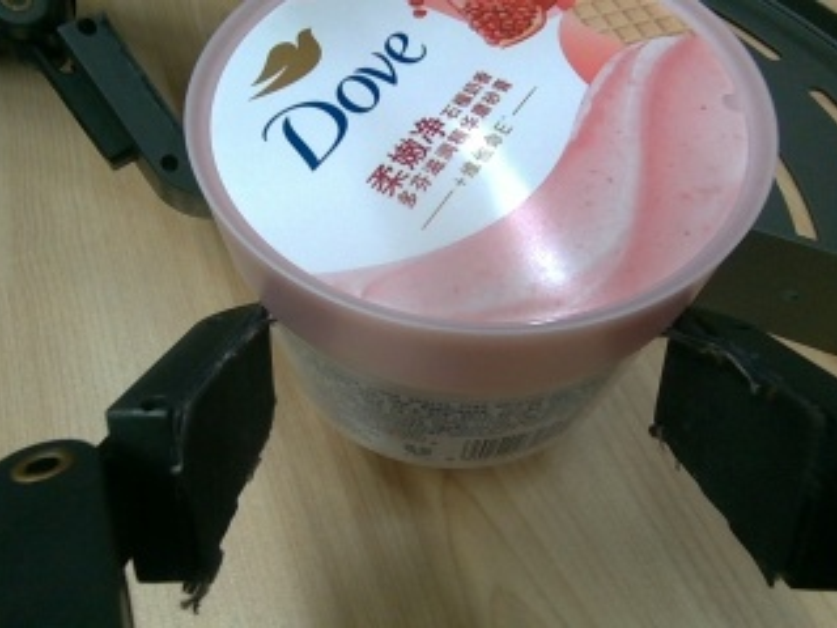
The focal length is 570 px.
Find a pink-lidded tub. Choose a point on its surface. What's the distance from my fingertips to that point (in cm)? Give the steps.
Where the fingertips would meet: at (454, 346), depth: about 11.2 cm
Pink-lidded tub: at (485, 163), depth: about 7.5 cm
Ahead = object depth - fingertip depth = 7.5 - 11.2 = -3.7 cm
Right of the fingertips: about 0.1 cm
Down from the fingertips: about -2.6 cm
Straight-line distance = sqrt(ahead^2 + right^2 + down^2) = sqrt((-3.7)^2 + 0.1^2 + (-2.6)^2) = 4.5 cm
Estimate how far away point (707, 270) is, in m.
0.07
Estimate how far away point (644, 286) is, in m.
0.07
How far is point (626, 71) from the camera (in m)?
0.08
